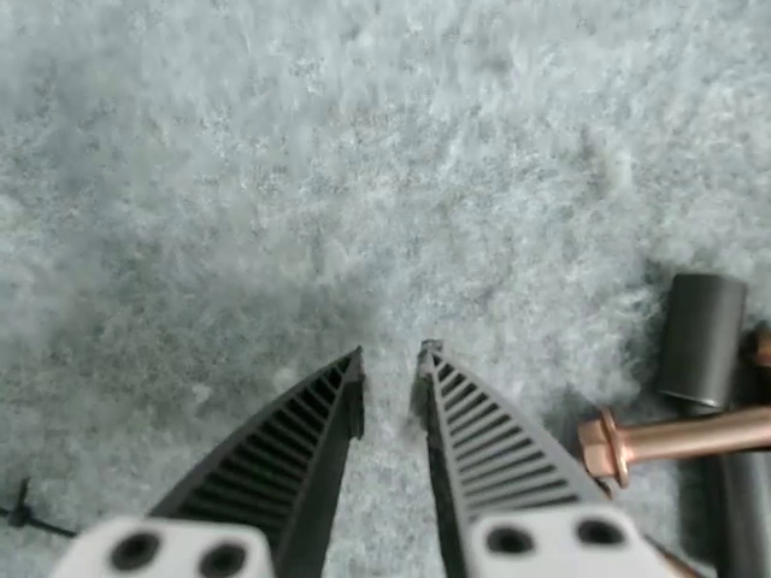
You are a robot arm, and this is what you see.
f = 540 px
Operator: how long the sleeve in real life
Tell me briefly.
Robot: 1.3 inches, roughly.
